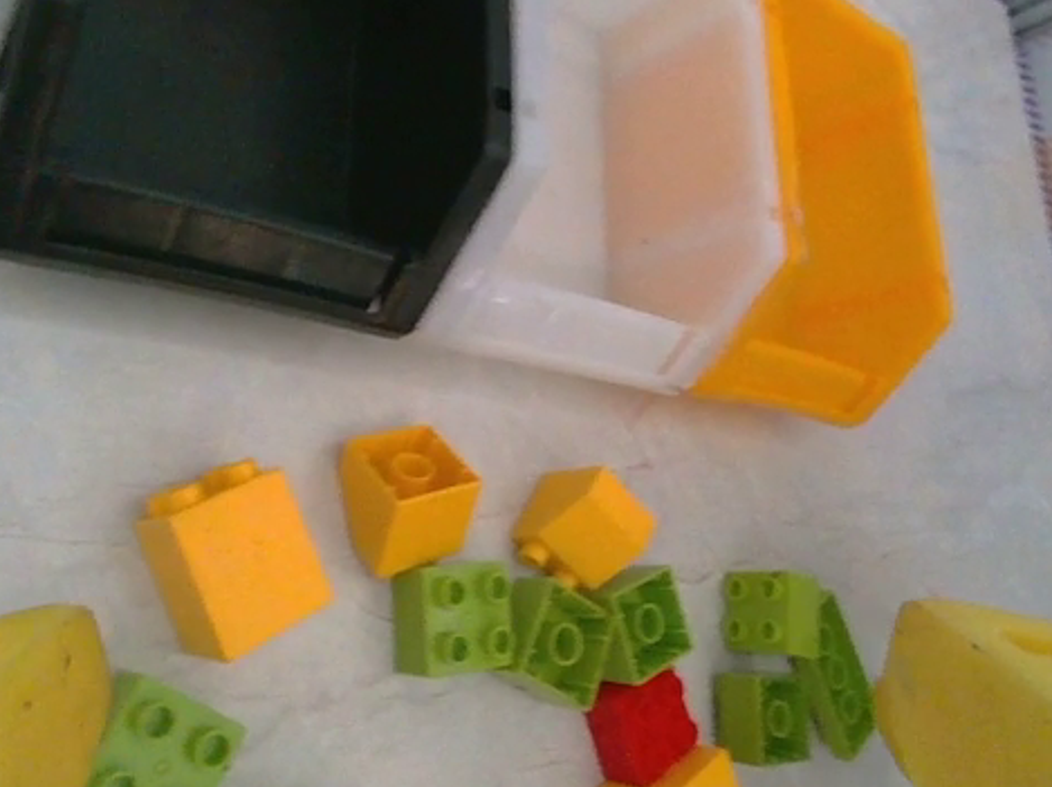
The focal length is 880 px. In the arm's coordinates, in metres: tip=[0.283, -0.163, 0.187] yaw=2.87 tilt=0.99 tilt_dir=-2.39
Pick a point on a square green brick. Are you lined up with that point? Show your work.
Square green brick: pixel (451, 606)
Where the gripper would land, going straight down: (67, 637)
Offset right in the picture ≈ 0.100 m
Offset up in the picture ≈ 0.008 m
Picture right, in the arm's axes = (cos(yaw), sin(yaw)) = (cos(2.87), sin(2.87)) = (-0.963, 0.268)
Picture up, in the arm's axes = (-sin(yaw), cos(yaw)) = (-0.268, -0.963)
Move = offset right × picture right + offset up × picture up = 0.100 × (-0.963, 0.268) + 0.008 × (-0.268, -0.963) = (-0.098, 0.019) m
Goal = tip + move = (0.283, -0.163) + (-0.098, 0.019) = (0.185, -0.144) m
Length of the move = √((-0.098)² + 0.019²) = 0.100 m
Lined up (within 0.02 m)? 0.100 ≥ 0.02, so no
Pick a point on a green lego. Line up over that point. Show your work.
Green lego: pixel (642, 599)
Where the gripper would land, going straight down: (67, 637)
Offset right in the picture ≈ 0.189 m
Offset up in the picture ≈ 0.011 m
Picture right, in the arm's axes = (cos(yaw), sin(yaw)) = (cos(2.87), sin(2.87)) = (-0.963, 0.268)
Picture up, in the arm's axes = (-sin(yaw), cos(yaw)) = (-0.268, -0.963)
Move = offset right × picture right + offset up × picture up = 0.189 × (-0.963, 0.268) + 0.011 × (-0.268, -0.963) = (-0.185, 0.040) m
Goal = tip + move = (0.283, -0.163) + (-0.185, 0.040) = (0.098, -0.123) m
Length of the move = √((-0.185)² + 0.040²) = 0.189 m
Lined up before moving (within 0.02 m)? 0.189 ≥ 0.02, so no
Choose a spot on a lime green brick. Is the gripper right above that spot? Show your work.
Lime green brick: pixel (761, 711)
Where the gripper would land, going straight down: (67, 637)
Offset right in the picture ≈ 0.247 m
Offset up in the picture ≈ -0.030 m
Picture right, in the arm's axes = (cos(yaw), sin(yaw)) = (cos(2.87), sin(2.87)) = (-0.963, 0.268)
Picture up, in the arm's axes = (-sin(yaw), cos(yaw)) = (-0.268, -0.963)
Move = offset right × picture right + offset up × picture up = 0.247 × (-0.963, 0.268) + (-0.030) × (-0.268, -0.963) = (-0.230, 0.095) m
Goal = tip + move = (0.283, -0.163) + (-0.230, 0.095) = (0.053, -0.068) m
Length of the move = √((-0.230)² + 0.095²) = 0.249 m
Lined up (within 0.02 m)? 0.249 ≥ 0.02, so no
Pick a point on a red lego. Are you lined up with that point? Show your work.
Red lego: pixel (642, 727)
Where the gripper would land, going straight down: (67, 637)
Offset right in the picture ≈ 0.183 m
Offset up in the picture ≈ -0.031 m
Picture right, in the arm's axes = (cos(yaw), sin(yaw)) = (cos(2.87), sin(2.87)) = (-0.963, 0.268)
Picture up, in the arm's axes = (-sin(yaw), cos(yaw)) = (-0.268, -0.963)
Move = offset right × picture right + offset up × picture up = 0.183 × (-0.963, 0.268) + (-0.031) × (-0.268, -0.963) = (-0.168, 0.079) m
Goal = tip + move = (0.283, -0.163) + (-0.168, 0.079) = (0.115, -0.084) m
Length of the move = √((-0.168)² + 0.079²) = 0.186 m
Lined up (within 0.02 m)? 0.186 ≥ 0.02, so no
